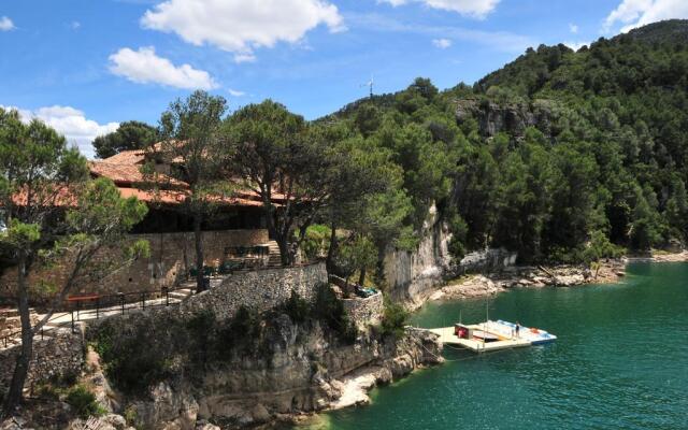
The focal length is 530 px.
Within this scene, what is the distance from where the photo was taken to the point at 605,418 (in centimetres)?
2988

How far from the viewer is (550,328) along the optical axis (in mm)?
49781

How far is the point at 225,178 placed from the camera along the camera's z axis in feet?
108

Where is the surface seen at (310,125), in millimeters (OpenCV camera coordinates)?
(-2102, -5571, 33125)

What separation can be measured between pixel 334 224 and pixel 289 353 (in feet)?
37.0

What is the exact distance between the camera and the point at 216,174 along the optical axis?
1265 inches

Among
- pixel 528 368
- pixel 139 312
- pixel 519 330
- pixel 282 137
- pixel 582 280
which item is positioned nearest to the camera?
pixel 139 312

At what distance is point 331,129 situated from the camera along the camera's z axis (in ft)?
113

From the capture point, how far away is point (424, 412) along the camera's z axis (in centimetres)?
3069

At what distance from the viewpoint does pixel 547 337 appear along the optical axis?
149 ft

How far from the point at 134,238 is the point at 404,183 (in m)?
34.6

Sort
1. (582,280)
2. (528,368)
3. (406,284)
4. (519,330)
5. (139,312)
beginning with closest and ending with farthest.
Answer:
(139,312) < (528,368) < (519,330) < (406,284) < (582,280)

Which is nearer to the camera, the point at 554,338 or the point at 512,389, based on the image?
the point at 512,389

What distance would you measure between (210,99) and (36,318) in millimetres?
13911

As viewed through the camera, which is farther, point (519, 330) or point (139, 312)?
point (519, 330)

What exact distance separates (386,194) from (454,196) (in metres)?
36.9

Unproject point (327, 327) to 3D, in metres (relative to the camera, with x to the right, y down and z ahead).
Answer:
(-1.04, 6.99, 33.22)

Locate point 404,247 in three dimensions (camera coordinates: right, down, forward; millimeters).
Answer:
(5782, 3121, 50812)

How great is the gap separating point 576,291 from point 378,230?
3728cm

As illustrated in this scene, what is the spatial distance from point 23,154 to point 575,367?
36.9m

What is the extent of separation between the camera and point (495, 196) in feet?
259

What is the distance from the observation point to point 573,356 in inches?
1629

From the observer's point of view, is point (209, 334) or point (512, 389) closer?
point (209, 334)
